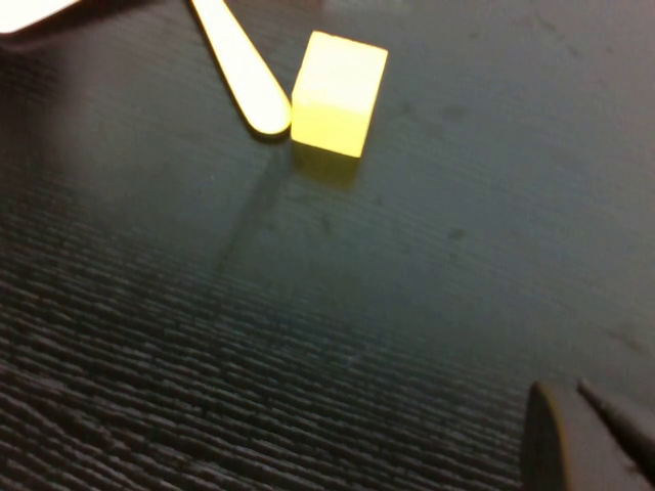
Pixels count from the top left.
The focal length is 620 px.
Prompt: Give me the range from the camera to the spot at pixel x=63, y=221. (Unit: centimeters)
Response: 28 cm

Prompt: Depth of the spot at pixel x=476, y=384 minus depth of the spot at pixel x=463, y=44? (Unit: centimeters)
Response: -7 cm

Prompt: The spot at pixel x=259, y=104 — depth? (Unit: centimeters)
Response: 30 cm

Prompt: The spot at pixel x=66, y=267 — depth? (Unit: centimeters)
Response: 27 cm

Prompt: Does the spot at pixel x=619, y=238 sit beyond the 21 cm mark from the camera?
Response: yes

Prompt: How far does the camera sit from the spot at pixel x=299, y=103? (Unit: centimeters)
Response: 27 cm

